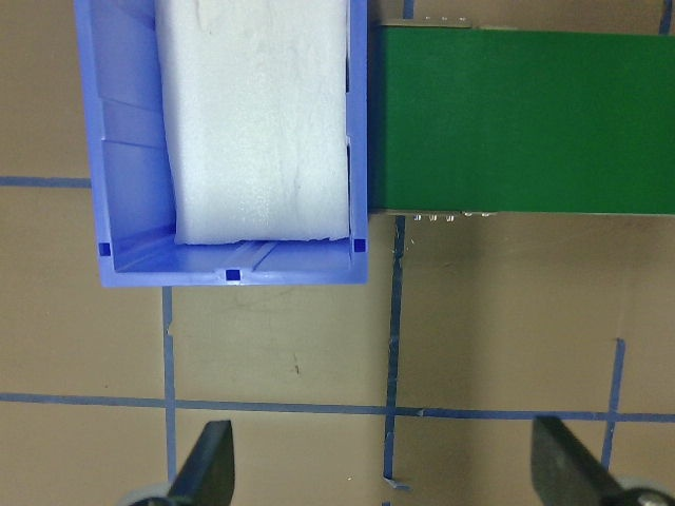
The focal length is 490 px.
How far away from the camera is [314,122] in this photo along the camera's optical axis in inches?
17.60

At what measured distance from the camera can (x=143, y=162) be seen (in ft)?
1.361

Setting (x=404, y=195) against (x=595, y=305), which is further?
(x=595, y=305)

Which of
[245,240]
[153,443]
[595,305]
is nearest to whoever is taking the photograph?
[245,240]

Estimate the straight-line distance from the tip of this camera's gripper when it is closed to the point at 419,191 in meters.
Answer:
0.288

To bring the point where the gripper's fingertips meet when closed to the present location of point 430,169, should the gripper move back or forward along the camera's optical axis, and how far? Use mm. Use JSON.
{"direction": "forward", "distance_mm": 257}

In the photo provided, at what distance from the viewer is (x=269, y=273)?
0.364 metres

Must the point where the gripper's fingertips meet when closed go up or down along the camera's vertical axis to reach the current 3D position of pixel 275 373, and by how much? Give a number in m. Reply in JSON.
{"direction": "down", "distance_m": 0.071}

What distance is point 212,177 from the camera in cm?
45.6

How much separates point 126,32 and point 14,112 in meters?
0.185

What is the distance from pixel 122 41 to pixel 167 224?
0.159 meters

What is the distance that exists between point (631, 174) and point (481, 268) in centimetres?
15.8

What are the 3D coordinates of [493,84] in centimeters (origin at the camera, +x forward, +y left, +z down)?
(40.6, -12.7, -14.1)

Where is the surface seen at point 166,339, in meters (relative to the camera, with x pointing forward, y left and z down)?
(0.523, 0.186, 0.091)

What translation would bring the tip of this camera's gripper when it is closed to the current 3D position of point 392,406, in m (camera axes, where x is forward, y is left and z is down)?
(0.372, -0.045, 0.107)

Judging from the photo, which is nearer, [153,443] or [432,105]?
[432,105]

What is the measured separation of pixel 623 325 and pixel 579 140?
0.219 m

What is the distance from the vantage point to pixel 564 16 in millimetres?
461

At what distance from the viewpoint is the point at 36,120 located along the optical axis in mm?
485

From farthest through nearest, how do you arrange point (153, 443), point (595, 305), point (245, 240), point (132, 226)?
point (153, 443)
point (595, 305)
point (245, 240)
point (132, 226)

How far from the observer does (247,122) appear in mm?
448

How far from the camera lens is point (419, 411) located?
53.3 centimetres

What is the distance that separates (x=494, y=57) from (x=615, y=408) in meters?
0.392

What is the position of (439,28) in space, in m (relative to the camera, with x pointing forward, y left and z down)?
(0.399, -0.081, -0.184)

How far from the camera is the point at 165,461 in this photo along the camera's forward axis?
21.57 inches

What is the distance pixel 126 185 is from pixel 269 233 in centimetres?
13.4

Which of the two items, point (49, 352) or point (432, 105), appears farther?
point (49, 352)
